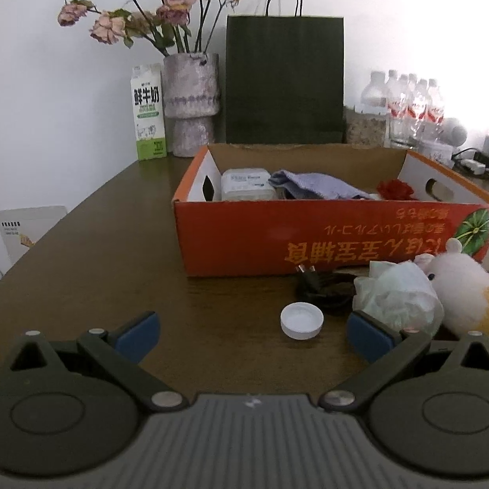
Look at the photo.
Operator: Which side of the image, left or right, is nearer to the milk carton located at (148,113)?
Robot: Left
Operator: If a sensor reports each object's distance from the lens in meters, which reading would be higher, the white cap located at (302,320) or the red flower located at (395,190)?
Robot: The red flower
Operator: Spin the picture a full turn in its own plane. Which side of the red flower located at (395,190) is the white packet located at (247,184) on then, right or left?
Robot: Left
